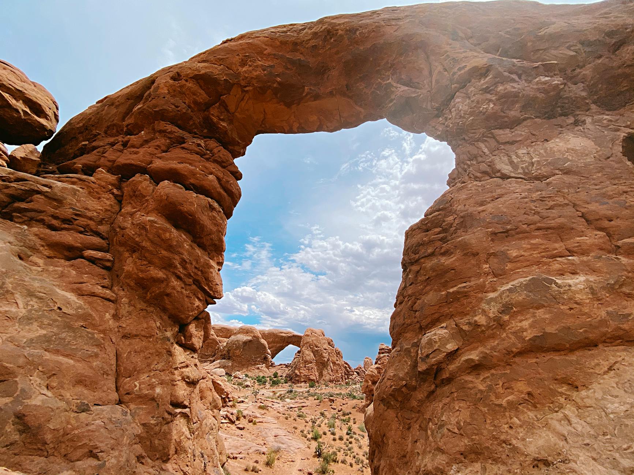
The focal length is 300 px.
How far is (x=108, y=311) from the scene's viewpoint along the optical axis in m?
5.30

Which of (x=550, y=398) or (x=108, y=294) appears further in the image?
(x=108, y=294)

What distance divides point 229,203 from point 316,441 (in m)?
9.92

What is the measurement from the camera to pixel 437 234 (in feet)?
16.8

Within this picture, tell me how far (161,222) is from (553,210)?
683 cm

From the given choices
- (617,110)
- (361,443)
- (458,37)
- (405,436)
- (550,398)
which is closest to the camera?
(550,398)

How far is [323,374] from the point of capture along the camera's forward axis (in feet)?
90.8

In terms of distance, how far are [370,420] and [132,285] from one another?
16.2 feet

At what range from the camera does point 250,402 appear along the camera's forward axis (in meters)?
15.4

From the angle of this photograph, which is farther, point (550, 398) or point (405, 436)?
point (405, 436)

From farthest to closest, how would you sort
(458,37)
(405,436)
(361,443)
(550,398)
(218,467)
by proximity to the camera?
(361,443) → (458,37) → (218,467) → (405,436) → (550,398)

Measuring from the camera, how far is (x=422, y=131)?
7.74 meters

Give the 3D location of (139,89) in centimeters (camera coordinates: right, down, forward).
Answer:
(-487, -407, 817)

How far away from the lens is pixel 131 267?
5.68m

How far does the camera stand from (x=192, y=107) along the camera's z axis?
809cm

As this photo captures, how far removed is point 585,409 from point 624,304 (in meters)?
1.32

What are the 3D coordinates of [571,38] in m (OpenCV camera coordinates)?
(5.18, -4.06, 6.05)

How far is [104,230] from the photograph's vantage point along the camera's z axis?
19.9 feet

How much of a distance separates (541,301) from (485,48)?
6.51 metres

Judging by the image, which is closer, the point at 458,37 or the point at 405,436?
the point at 405,436

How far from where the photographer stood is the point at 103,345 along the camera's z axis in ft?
16.3

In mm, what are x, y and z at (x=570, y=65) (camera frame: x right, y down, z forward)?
(5001, -3383, 5848)

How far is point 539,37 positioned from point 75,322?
10.5m
